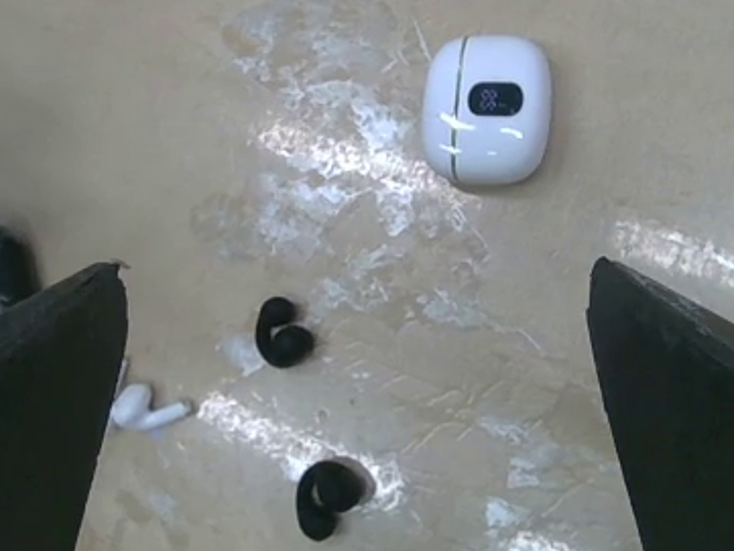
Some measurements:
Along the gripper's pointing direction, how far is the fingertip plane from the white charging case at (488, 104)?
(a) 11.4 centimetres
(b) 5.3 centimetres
(a) 11.4 centimetres
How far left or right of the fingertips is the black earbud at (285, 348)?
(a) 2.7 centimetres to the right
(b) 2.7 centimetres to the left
(b) 2.7 centimetres to the left
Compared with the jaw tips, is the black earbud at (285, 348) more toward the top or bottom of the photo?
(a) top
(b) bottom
(b) bottom
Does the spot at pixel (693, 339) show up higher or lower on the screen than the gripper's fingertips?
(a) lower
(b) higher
(a) lower
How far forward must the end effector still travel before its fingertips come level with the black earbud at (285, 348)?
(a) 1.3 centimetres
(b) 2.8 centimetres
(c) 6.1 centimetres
(c) 6.1 centimetres
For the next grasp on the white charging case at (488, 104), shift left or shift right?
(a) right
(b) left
(a) right
